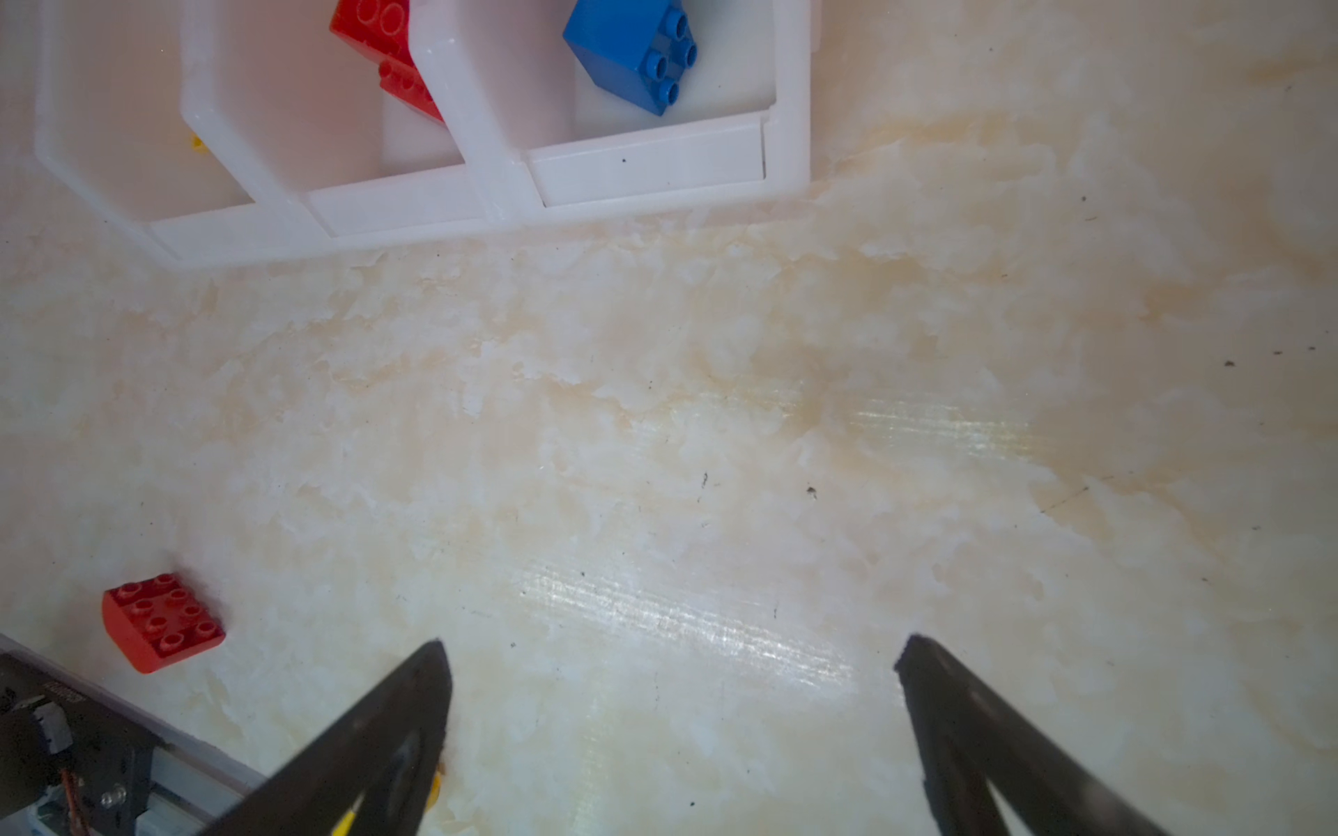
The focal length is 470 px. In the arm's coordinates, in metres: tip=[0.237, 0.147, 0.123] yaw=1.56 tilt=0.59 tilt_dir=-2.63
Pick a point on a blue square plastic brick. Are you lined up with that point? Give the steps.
Blue square plastic brick: at (629, 39)
Spot straight below the gripper: (752, 536)
Offset right in the image ≈ -0.039 m
Offset up in the image ≈ 0.186 m
Image right, in the arm's axes = (cos(yaw), sin(yaw)) = (cos(1.56), sin(1.56)) = (0.011, 1.000)
Image up, in the arm's axes = (-sin(yaw), cos(yaw)) = (-1.000, 0.011)
Move = offset right × image right + offset up × image up = -0.039 × (0.011, 1.000) + 0.186 × (-1.000, 0.011) = (-0.186, -0.037) m
New position = tip + move = (0.237, 0.147) + (-0.186, -0.037) = (0.051, 0.110) m
Length of the move = √((-0.186)² + (-0.037)²) = 0.190 m
Lined up (within 0.02 m)? 0.190 ≥ 0.02, so no
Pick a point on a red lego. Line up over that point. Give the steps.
Red lego: at (160, 625)
Spot straight below the gripper: (752, 536)
Offset right in the image ≈ -0.354 m
Offset up in the image ≈ -0.067 m
Image right, in the arm's axes = (cos(yaw), sin(yaw)) = (cos(1.56), sin(1.56)) = (0.011, 1.000)
Image up, in the arm's axes = (-sin(yaw), cos(yaw)) = (-1.000, 0.011)
Move = offset right × image right + offset up × image up = -0.354 × (0.011, 1.000) + (-0.067) × (-1.000, 0.011) = (0.063, -0.355) m
New position = tip + move = (0.237, 0.147) + (0.063, -0.355) = (0.300, -0.208) m
Length of the move = √(0.063² + (-0.355)²) = 0.361 m
Lined up before the move (within 0.02 m)? 0.361 ≥ 0.02, so no
